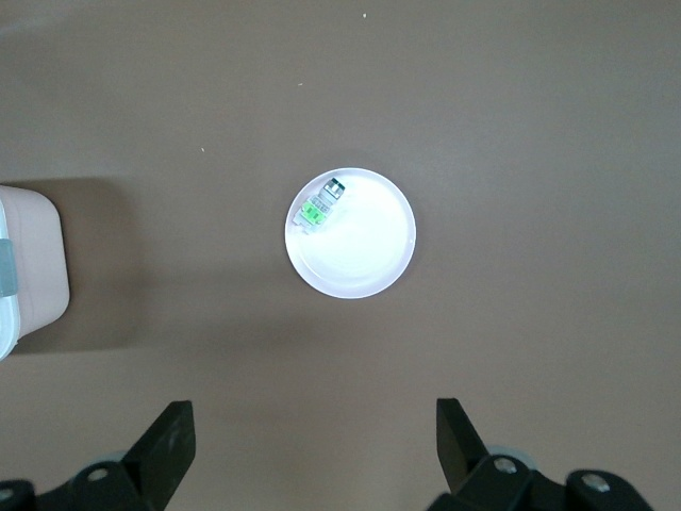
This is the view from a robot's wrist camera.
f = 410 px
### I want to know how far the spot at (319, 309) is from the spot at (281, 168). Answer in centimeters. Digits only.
21.1

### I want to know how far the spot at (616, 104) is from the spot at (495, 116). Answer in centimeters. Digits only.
17.0

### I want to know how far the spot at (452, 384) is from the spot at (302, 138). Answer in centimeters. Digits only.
42.4

